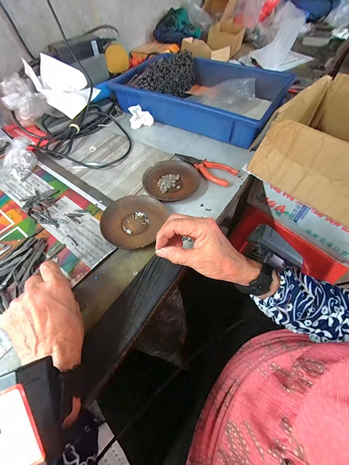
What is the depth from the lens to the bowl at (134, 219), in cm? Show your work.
Opposite edges: (101, 217), (168, 216)
Real span parallel to the image plane: about 12.0 cm
Span in pixels = sqrt((168 - 101)^2 + (217 - 216)^2) = 67 px
Focal length: about 200 px
Distance from the camera = focal length * real span / span in pixels = 200 * 12.0 / 67 = 35.8 cm
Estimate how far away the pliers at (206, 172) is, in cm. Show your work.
Opposite edges: (174, 154), (236, 176)
Real span parallel to the image plane: about 14.4 cm
Span in pixels = sqrt((236 - 174)^2 + (176 - 154)^2) = 66 px
Distance from the camera = focal length * real span / span in pixels = 200 * 14.4 / 66 = 43.6 cm
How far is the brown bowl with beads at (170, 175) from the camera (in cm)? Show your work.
Opposite edges: (141, 180), (200, 180)
Real span parallel to the image plane: about 12.1 cm
Span in pixels = 200 - 141 = 59 px
Distance from the camera = focal length * real span / span in pixels = 200 * 12.1 / 59 = 41.0 cm
